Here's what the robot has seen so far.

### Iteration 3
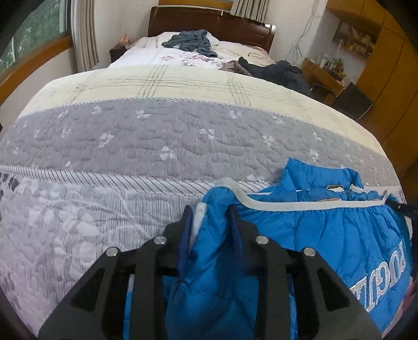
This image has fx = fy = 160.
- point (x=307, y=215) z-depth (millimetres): 122
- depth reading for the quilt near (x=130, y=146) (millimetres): 173
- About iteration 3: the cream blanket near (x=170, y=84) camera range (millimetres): 269
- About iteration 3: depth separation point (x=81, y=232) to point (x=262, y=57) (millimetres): 1424

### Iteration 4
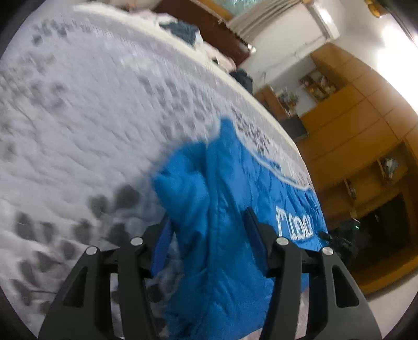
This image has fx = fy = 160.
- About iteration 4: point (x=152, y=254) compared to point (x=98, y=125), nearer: point (x=152, y=254)
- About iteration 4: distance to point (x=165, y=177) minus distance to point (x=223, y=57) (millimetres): -1795

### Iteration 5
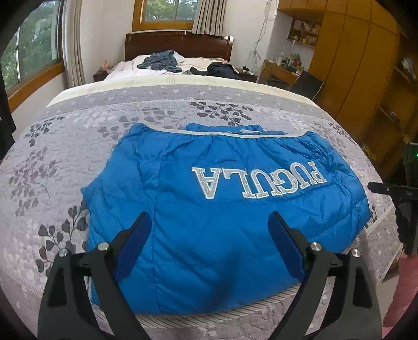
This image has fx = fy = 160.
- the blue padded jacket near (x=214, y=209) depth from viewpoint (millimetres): 173
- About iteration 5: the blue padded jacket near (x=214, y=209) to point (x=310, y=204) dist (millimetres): 138

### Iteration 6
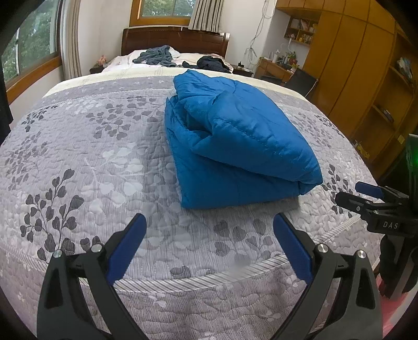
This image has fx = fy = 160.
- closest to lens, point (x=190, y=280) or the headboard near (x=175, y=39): point (x=190, y=280)
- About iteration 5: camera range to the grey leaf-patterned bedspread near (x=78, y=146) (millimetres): 263
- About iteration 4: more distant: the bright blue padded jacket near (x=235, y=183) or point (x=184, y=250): bright blue padded jacket near (x=235, y=183)
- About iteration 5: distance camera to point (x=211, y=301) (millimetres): 113
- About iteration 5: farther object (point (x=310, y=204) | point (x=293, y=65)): point (x=293, y=65)
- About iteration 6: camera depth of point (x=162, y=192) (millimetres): 224
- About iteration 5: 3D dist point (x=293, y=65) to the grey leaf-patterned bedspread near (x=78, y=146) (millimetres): 3380
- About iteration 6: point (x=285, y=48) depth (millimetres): 2159
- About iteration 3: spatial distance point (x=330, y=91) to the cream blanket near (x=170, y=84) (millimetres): 2087
